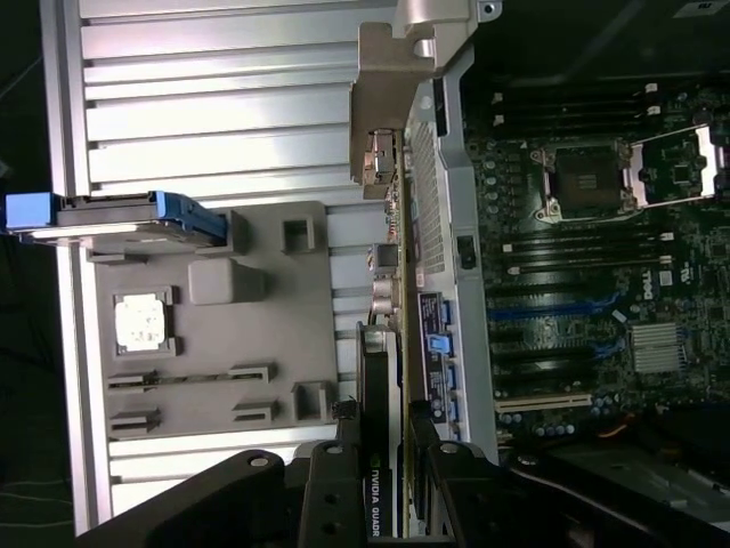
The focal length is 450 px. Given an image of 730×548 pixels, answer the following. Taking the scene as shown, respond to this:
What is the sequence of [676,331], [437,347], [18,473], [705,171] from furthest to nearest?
[18,473], [676,331], [705,171], [437,347]

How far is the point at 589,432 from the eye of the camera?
0.401m

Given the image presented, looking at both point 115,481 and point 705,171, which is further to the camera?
point 115,481

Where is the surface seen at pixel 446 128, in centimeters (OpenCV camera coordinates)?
(5.1, -9.4, 27.9)

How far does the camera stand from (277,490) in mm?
98

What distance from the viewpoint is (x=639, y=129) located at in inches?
16.27

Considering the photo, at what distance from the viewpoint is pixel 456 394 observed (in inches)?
10.97

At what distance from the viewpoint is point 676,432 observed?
35.5cm

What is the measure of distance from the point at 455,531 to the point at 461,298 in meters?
0.191

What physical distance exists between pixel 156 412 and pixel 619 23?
0.496 metres

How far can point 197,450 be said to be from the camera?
1.394 feet

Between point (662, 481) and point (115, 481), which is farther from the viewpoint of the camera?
point (115, 481)

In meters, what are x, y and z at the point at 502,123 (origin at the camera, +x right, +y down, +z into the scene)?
(0.127, -0.142, 0.408)

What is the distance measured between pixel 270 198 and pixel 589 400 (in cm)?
34.6

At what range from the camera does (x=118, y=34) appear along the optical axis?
1.408 ft

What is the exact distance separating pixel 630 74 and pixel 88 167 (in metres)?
0.516

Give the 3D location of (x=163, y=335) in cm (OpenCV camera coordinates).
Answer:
(-18.0, 5.0, 40.2)

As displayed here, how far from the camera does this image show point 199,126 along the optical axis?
429 mm

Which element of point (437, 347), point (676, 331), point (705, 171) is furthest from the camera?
point (676, 331)

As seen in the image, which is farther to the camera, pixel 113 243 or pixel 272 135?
pixel 272 135

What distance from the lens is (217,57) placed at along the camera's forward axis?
1.412 feet

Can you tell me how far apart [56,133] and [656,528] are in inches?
20.57

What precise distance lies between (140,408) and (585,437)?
409 millimetres
